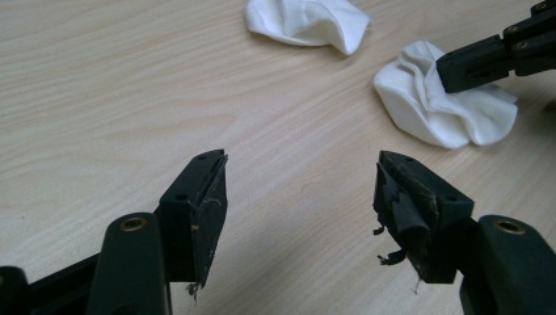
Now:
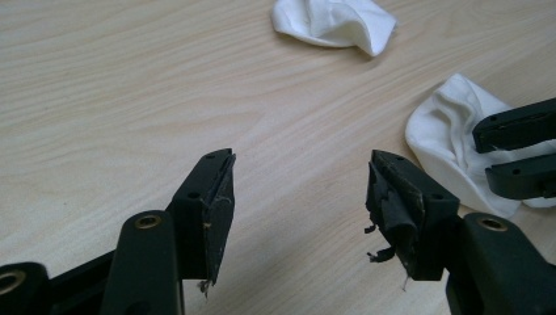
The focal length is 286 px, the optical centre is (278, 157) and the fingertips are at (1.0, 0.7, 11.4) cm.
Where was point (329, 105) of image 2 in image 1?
[305, 105]
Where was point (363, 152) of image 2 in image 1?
[340, 151]
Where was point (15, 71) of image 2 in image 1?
out of view
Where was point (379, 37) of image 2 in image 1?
[353, 35]
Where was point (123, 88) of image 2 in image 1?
[89, 92]
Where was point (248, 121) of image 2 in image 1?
[221, 123]
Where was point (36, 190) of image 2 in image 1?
out of view
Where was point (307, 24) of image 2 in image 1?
[280, 23]
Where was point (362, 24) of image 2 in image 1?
[335, 22]
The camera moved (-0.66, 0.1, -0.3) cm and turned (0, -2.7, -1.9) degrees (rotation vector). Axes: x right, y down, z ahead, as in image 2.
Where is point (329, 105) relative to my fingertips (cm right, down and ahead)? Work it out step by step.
Same point in image 1: (305, 105)
Lens distortion: small
Without the rotation = (305, 105) rotated by (0, 2.7, 1.9) degrees = (320, 106)
Disparity in x = 320 - 329 = -9 px, too small to triangulate
Depth: about 18.6 cm
Right of the camera = (x - centre x) * depth / focal length = (329 - 278) * 18.6 / 286 = 3.3 cm
Down from the camera = (y - centre y) * depth / focal length = (105 - 157) * 18.6 / 286 = -3.4 cm
From the fingertips = (right, down, depth) - fingertips = (3.3, -3.4, 18.6) - (1.0, 0.7, 11.4) = (2.3, -4.1, 7.2) cm
Between the fingers? no
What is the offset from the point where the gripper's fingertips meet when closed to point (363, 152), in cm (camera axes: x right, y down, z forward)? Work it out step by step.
Same point in image 1: (340, 151)
Lens distortion: small
Without the rotation = (340, 151) rotated by (0, 2.7, 1.9) degrees = (354, 153)
Disparity in x = 354 - 363 = -9 px, too small to triangulate
Depth: about 16.9 cm
Right of the camera = (x - centre x) * depth / focal length = (363 - 278) * 16.9 / 286 = 5.0 cm
Down from the camera = (y - centre y) * depth / focal length = (152 - 157) * 16.9 / 286 = -0.3 cm
From the fingertips = (right, down, depth) - fingertips = (5.0, -0.3, 16.9) - (1.0, 0.7, 11.4) = (4.0, -1.0, 5.5) cm
Between the fingers? no
